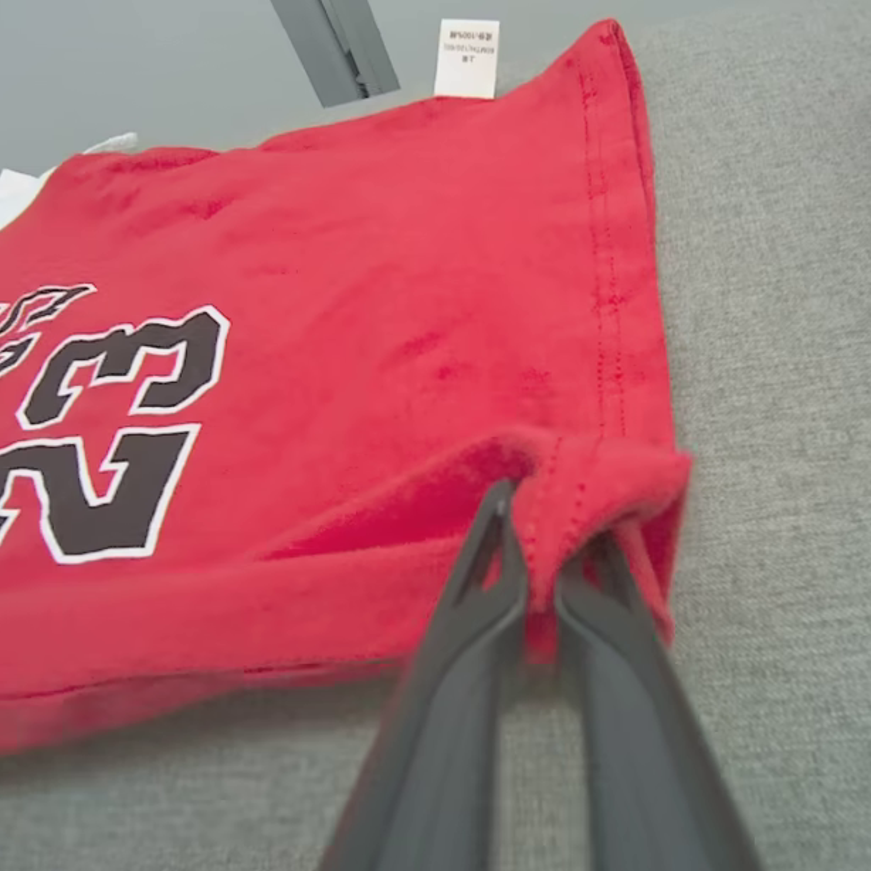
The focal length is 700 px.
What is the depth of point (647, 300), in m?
0.196
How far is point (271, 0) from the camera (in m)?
0.581
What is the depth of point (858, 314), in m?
0.181
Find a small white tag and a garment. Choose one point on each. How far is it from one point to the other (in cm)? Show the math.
Small white tag: pixel (468, 34), depth: about 29.2 cm
Garment: pixel (135, 422), depth: about 21.9 cm
Difference in the image plane: about 19.3 cm
Depth difference = 29.2 - 21.9 = 7.3 cm
Distance = sqrt(difference in the image plane^2 + depth difference^2) = sqrt(19.3^2 + 7.3^2) = 20.6 cm
